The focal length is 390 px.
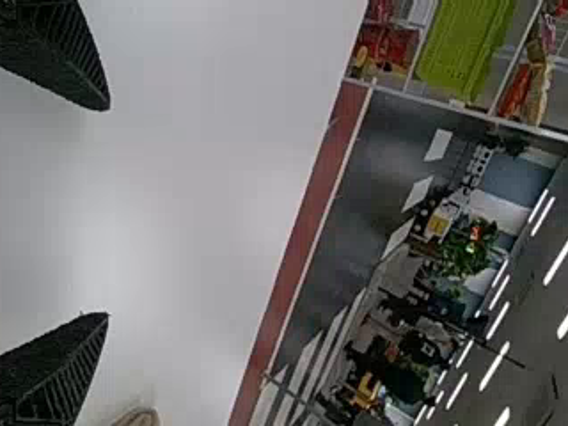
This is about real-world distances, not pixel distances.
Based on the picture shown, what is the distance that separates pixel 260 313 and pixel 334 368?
6.60m

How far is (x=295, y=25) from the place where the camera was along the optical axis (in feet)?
1.15

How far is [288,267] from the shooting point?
299.8 cm

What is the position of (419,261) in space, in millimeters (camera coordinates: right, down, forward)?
(2947, 1066, 8538)

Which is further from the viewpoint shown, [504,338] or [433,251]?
[433,251]

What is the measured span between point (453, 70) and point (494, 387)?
689.3cm

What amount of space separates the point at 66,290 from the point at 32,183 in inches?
3.39

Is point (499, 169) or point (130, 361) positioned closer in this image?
point (130, 361)

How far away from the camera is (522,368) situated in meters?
5.83

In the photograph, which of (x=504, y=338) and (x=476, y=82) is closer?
(x=476, y=82)

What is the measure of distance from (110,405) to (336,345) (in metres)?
5.93

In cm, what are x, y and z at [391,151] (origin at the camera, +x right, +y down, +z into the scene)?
(109.2, -62.8, 399.2)

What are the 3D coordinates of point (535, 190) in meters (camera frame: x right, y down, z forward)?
(5.742, -0.510, 9.040)

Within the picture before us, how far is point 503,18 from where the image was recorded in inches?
47.15

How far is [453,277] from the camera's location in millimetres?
8370

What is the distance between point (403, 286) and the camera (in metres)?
7.91

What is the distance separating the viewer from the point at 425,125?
4.79m

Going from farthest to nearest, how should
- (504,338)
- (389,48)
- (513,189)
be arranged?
(513,189) > (504,338) > (389,48)

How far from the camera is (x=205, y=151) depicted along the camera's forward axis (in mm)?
317

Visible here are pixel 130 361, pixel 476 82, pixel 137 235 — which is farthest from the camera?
pixel 476 82

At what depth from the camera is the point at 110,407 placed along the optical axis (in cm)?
35.8

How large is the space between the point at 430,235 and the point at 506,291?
245.0 centimetres

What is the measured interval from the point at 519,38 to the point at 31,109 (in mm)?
1607
